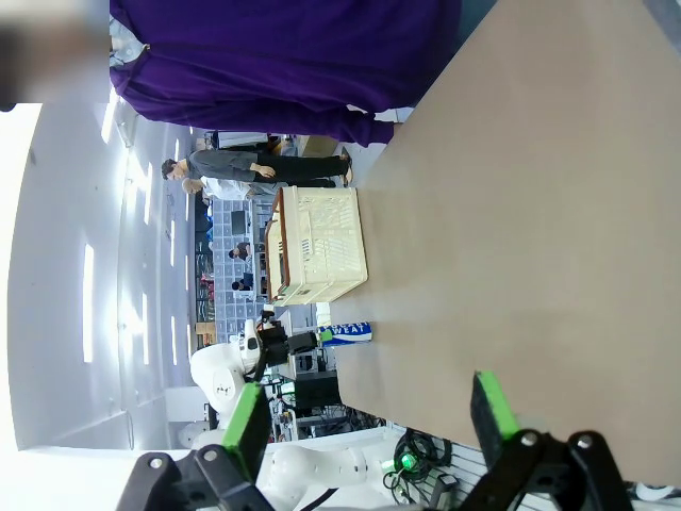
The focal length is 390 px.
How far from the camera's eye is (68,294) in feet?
8.325

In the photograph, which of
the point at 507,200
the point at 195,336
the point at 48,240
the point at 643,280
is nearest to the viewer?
the point at 643,280

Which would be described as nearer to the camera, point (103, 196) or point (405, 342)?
point (405, 342)

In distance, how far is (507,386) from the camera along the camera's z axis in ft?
1.434

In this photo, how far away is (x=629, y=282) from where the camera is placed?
265mm

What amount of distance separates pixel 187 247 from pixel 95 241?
1670 millimetres

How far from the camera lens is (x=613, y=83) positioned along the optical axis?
0.252 metres

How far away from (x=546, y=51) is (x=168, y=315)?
189.86 inches

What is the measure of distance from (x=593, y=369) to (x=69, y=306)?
3.217 metres

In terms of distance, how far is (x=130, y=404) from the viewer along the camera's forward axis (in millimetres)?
3344

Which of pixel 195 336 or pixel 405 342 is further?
pixel 195 336

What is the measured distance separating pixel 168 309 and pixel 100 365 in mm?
1655

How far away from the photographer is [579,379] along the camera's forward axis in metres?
0.326

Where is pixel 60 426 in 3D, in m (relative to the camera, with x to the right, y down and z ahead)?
(-1.954, 1.134, 2.126)

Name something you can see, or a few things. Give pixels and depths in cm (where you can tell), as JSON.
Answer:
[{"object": "Shopping basket", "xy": [319, 243], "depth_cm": 88.4}, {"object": "blue can", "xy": [346, 332]}]

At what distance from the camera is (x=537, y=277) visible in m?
0.387

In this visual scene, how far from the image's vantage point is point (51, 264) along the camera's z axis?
2.318m

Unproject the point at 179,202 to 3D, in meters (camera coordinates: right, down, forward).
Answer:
(-1.982, -0.843, 4.708)
